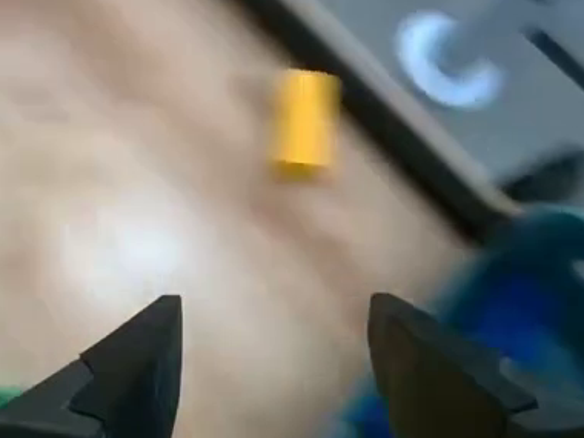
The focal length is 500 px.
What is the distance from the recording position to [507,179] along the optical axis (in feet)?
1.196

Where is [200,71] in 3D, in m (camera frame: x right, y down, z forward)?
(-0.059, -0.093, 0.312)

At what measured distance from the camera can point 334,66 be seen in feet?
1.080

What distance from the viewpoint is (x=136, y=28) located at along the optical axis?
30.6cm

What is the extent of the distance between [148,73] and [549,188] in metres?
0.279

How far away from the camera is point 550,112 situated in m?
0.400

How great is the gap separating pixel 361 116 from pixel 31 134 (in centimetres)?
20.4

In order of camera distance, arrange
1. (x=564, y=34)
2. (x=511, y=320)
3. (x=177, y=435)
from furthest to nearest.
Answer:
(x=564, y=34) → (x=511, y=320) → (x=177, y=435)

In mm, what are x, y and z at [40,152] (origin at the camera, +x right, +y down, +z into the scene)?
(-142, -38, 265)

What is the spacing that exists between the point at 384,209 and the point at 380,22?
14.3 centimetres

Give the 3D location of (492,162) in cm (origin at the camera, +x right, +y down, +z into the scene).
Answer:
(13.7, -3.9, 36.7)

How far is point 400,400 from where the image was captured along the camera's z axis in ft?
0.295

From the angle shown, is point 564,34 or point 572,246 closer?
point 572,246

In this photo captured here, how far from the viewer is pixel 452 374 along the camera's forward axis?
2.87 inches

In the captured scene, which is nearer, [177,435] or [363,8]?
[177,435]

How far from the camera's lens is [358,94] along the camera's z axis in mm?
330

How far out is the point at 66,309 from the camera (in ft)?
0.809

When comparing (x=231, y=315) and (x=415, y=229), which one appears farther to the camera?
(x=415, y=229)

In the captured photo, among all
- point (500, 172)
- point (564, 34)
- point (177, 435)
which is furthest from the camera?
point (564, 34)

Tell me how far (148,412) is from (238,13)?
1.007 feet

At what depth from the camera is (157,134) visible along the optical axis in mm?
291

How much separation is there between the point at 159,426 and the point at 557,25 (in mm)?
460
